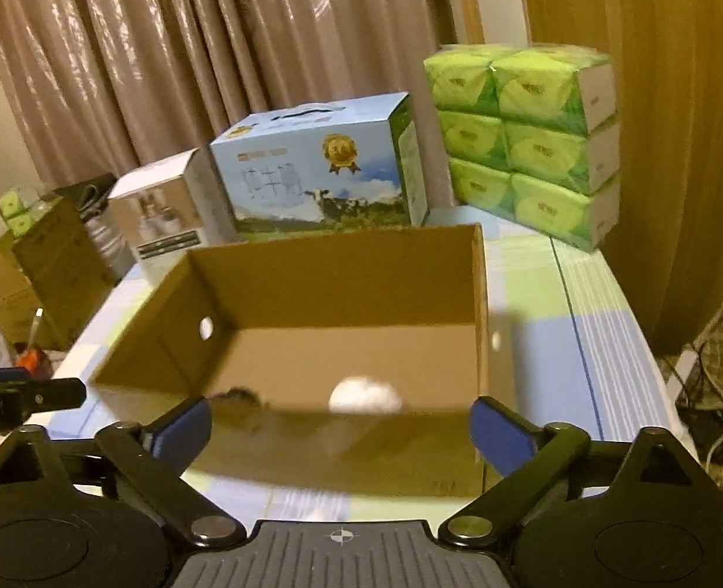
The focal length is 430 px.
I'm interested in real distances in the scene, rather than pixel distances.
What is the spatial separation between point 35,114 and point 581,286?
80.91 inches

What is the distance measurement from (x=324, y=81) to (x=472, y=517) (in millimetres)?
1445

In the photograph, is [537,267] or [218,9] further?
[218,9]

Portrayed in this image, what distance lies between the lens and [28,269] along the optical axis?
0.975 metres

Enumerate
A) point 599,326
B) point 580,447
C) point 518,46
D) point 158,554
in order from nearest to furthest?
point 158,554
point 580,447
point 599,326
point 518,46

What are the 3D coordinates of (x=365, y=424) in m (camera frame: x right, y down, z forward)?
(0.003, 0.080, 0.263)

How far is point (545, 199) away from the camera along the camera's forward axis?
0.534m

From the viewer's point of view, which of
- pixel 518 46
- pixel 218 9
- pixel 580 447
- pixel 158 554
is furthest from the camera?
pixel 218 9

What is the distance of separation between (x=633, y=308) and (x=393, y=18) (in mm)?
1082

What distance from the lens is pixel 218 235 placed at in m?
0.668

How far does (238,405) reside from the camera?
0.279 meters

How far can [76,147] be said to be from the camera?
1494 millimetres

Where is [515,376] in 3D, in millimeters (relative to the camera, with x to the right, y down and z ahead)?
(151, 80, 405)

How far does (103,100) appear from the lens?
1293 mm

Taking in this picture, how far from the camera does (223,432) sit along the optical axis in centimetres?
30.7

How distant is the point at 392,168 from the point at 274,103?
1.040 m

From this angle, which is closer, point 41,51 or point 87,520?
point 87,520

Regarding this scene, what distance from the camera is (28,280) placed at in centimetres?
97.3

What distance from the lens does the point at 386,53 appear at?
1.268 meters

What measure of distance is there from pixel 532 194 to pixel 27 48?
194.4cm

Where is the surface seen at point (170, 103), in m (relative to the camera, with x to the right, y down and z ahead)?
(-0.692, -0.702, 1.386)

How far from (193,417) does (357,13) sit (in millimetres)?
1398

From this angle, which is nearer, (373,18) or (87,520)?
(87,520)
